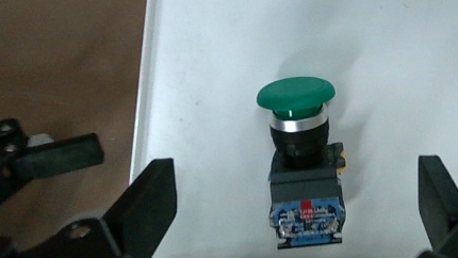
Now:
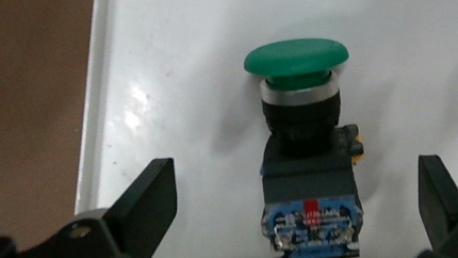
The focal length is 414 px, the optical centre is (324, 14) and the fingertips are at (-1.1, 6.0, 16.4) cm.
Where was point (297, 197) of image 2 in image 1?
[296, 198]
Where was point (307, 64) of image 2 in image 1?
[304, 102]
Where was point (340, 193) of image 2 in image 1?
[328, 195]
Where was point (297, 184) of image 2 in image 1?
[296, 189]
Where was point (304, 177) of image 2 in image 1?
[301, 184]
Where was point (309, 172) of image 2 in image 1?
[304, 181]
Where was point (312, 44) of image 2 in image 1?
[308, 83]
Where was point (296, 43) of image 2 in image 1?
[296, 82]
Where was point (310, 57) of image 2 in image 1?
[306, 96]
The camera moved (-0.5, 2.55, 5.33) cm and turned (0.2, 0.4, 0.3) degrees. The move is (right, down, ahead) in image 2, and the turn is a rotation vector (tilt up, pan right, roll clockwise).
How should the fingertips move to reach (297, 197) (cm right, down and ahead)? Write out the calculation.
In image 1: (296, 198)
Lens distortion: small
Without the rotation = (296, 198) rotated by (-0.2, -0.4, -0.3) degrees = (294, 200)
Shift in x = 294 − 297 = -3 px, too small to triangulate
Depth by eye ≈ 14.9 cm
Right of the camera = (x − centre x) × depth ÷ focal length = (297 − 324) × 14.9 ÷ 414 = -1.0 cm
Down from the camera = (y − centre y) × depth ÷ focal length = (197 − 14) × 14.9 ÷ 414 = 6.6 cm
Offset = (right, down, depth) − fingertips = (-1.0, 6.6, 14.9) − (-1.1, 6.0, 16.4) = (0.1, 0.6, -1.5) cm
Would closing now pinch that exact spot? yes
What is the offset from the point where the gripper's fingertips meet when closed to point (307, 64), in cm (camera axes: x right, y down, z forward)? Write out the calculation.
In image 1: (304, 102)
Lens distortion: small
Without the rotation = (304, 102) rotated by (-0.2, -0.4, -0.3) degrees = (302, 104)
Shift in y = 104 − 64 = 40 px
Pixels from centre = 104 − 14 = 90 px
Depth = (focal length × move down − pixels from centre × move ahead) ÷ shift = (414 × 2.55 − 90 × 5.33) ÷ 40 = (1055.7 − 479.7) ÷ 40 = 576 ÷ 40 = 14.4 cm
Right of the camera = (x − centre x) × depth ÷ focal length = (307 − 324) × 14.4 ÷ 414 = -0.6 cm
Down from the camera = (y − centre y) × depth ÷ focal length = (64 − 14) × 14.4 ÷ 414 = 1.7 cm
Offset = (right, down, depth) − fingertips = (-0.6, 1.7, 14.4) − (-1.1, 6.0, 16.4) = (0.5, -4.3, -2.0) cm
Would closing now pinch that exact spot? no
